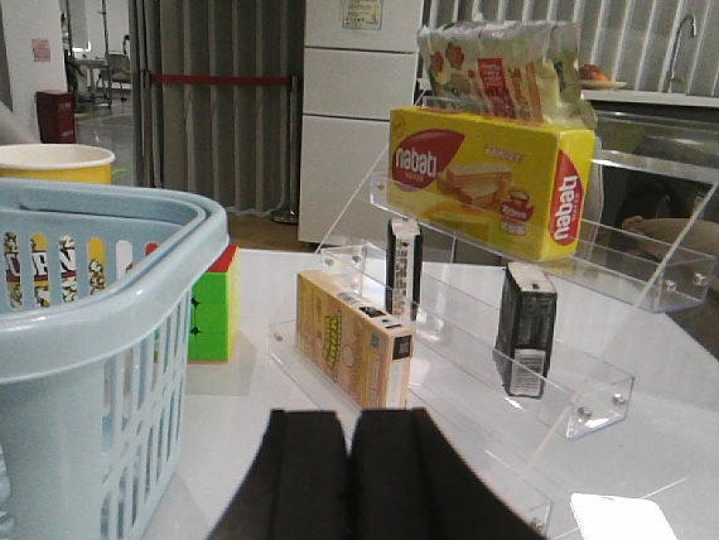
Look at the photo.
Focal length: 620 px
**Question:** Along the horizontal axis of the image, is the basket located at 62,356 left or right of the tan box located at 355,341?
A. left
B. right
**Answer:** A.

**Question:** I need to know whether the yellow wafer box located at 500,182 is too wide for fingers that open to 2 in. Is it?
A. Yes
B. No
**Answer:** A.

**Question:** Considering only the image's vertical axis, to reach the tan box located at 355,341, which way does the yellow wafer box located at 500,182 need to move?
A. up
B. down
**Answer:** B.

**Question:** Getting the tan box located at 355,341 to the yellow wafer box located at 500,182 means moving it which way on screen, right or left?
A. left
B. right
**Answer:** B.

